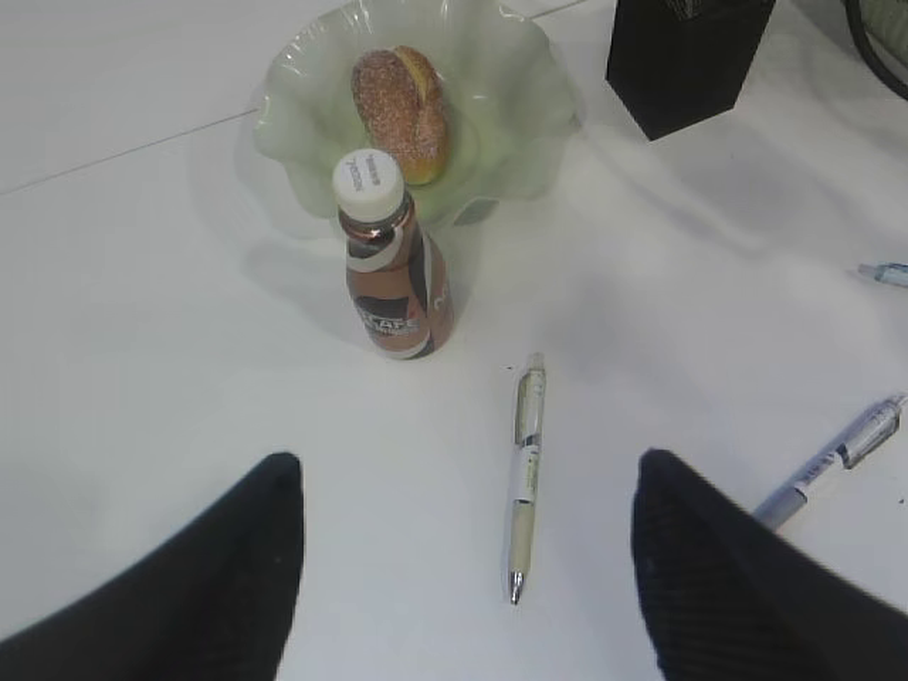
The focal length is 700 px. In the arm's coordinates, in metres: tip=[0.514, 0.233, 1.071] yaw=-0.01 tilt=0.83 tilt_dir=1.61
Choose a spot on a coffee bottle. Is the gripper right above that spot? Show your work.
Coffee bottle: pixel (395, 266)
Where the gripper would land: (487, 614)
Gap right in the picture ≈ -0.045 m
Gap up in the picture ≈ 0.159 m
Picture right, in the arm's axes = (cos(yaw), sin(yaw)) = (cos(-0.01), sin(-0.01)) = (1.000, -0.010)
Picture up, in the arm's axes = (-sin(yaw), cos(yaw)) = (0.010, 1.000)
Move = gap right × picture right + gap up × picture up = -0.045 × (1.000, -0.010) + 0.159 × (0.010, 1.000) = (-0.043, 0.159) m
New position = tip + move = (0.514, 0.233) + (-0.043, 0.159) = (0.471, 0.392) m
Distance to move = √((-0.043)² + 0.159²) = 0.165 m
Lined up (within 0.02 m)? 0.165 ≥ 0.02, so no
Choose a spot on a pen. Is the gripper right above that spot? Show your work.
Pen: pixel (531, 390)
Where the gripper would land: (487, 614)
Gap right in the picture ≈ 0.029 m
Gap up in the picture ≈ 0.126 m
Picture right, in the arm's axes = (cos(yaw), sin(yaw)) = (cos(-0.01), sin(-0.01)) = (1.000, -0.010)
Picture up, in the arm's axes = (-sin(yaw), cos(yaw)) = (0.010, 1.000)
Move = gap right × picture right + gap up × picture up = 0.029 × (1.000, -0.010) + 0.126 × (0.010, 1.000) = (0.030, 0.126) m
New position = tip + move = (0.514, 0.233) + (0.030, 0.126) = (0.544, 0.359) m
Distance to move = √(0.030² + 0.126²) = 0.130 m
Lined up (within 0.02 m)? 0.130 ≥ 0.02, so no
